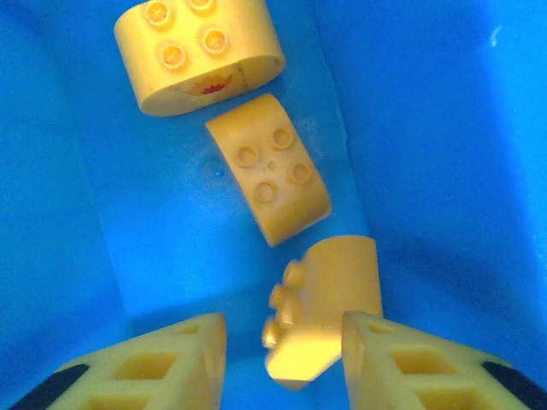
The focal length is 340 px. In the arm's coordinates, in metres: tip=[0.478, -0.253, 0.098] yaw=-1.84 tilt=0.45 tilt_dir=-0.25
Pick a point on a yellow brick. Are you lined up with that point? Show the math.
Yellow brick: at (329, 299)
Where the gripper would land: (282, 313)
Offset right in the picture ≈ 0.015 m
Offset up in the picture ≈ 0.004 m
Picture right, in the arm's axes = (cos(yaw), sin(yaw)) = (cos(-1.84), sin(-1.84)) = (-0.266, -0.964)
Picture up, in the arm's axes = (-sin(yaw), cos(yaw)) = (0.964, -0.266)
Move = offset right × picture right + offset up × picture up = 0.015 × (-0.266, -0.964) + 0.004 × (0.964, -0.266) = (0.000, -0.016) m
Target = tip + move = (0.478, -0.253) + (0.000, -0.016) = (0.478, -0.269) m
Length of the move = √(0.000² + (-0.016)²) = 0.016 m
Lined up (within 0.02 m)? 0.016 < 0.02, so yes
